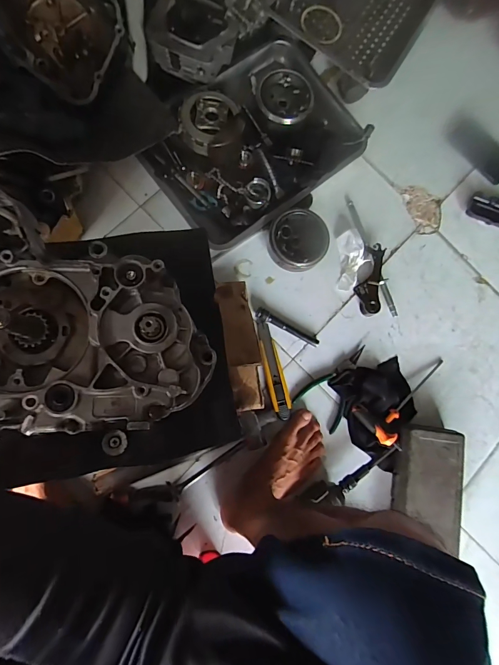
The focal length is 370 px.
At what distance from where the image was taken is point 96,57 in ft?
2.01

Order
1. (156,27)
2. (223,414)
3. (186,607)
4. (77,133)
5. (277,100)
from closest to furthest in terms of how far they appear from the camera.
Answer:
(186,607) < (223,414) < (77,133) < (156,27) < (277,100)

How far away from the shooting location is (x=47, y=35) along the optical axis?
2.092 feet

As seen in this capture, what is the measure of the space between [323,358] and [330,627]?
0.49m

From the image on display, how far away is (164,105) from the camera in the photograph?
0.66 m

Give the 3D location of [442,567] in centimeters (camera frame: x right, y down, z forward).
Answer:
(11.1, 13.6, 21.2)

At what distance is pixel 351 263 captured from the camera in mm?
696

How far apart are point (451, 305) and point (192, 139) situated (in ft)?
1.94

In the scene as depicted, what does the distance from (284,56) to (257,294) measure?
1.562 ft

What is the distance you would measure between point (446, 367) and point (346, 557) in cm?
59.4

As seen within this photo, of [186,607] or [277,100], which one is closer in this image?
[186,607]

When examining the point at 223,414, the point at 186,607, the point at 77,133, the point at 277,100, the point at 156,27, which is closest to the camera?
the point at 186,607

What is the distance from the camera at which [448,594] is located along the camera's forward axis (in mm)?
205

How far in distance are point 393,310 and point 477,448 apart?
324 mm

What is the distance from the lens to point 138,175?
677mm

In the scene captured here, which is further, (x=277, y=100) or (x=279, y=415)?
(x=277, y=100)

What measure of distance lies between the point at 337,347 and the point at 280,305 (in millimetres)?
132

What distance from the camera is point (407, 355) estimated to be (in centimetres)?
70.8

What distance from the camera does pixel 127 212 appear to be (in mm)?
677

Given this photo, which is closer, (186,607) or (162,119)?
(186,607)

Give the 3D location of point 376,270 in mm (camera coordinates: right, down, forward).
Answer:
(241, -118, 699)

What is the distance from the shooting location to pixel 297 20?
698 mm

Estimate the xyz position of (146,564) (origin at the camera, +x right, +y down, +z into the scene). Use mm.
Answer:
(-69, 154, 243)
